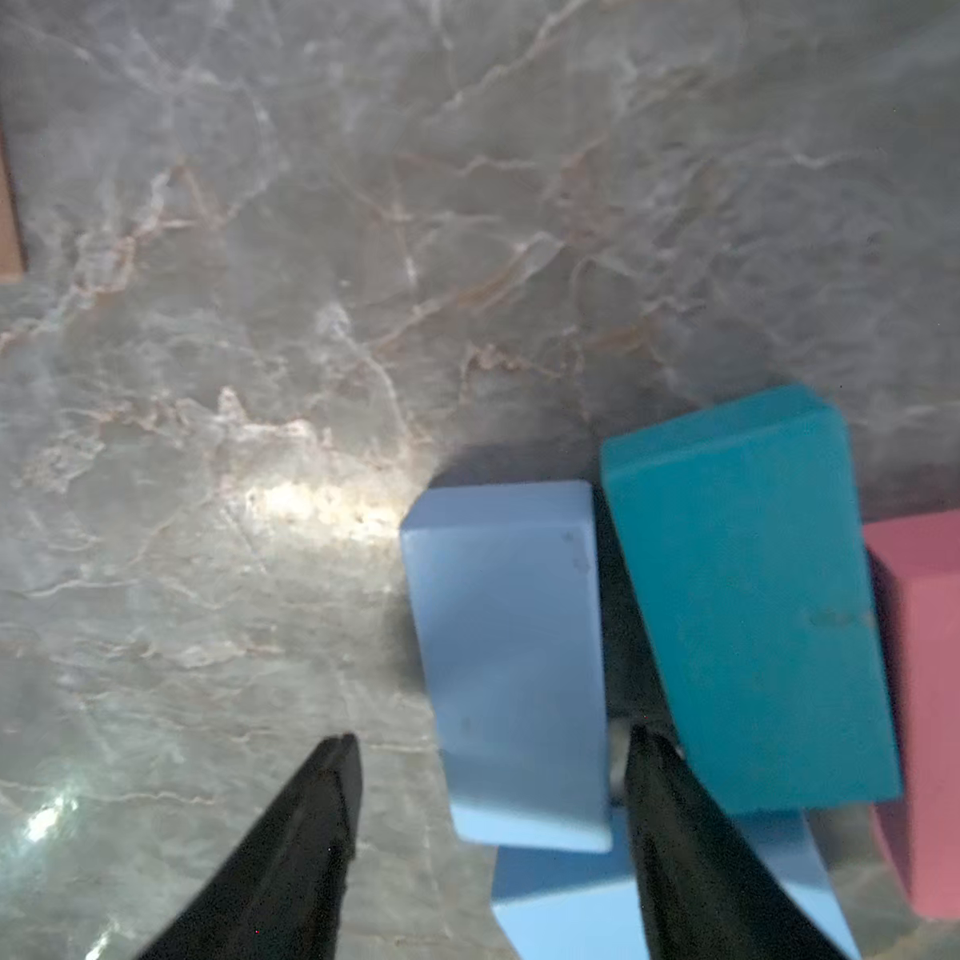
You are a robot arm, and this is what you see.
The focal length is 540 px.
What is the fingertip distance to the light blue block at x=496, y=545 in cm? No need to be exact.

~4 centimeters

Move the jaws to point at the teal block at x=731, y=498: how far each way in cm? No need to be exact.

3 centimeters right, then 5 centimeters up

How much distance separates the camera from the teal block at x=731, y=498 in cm? No need to be exact.

~7 centimeters

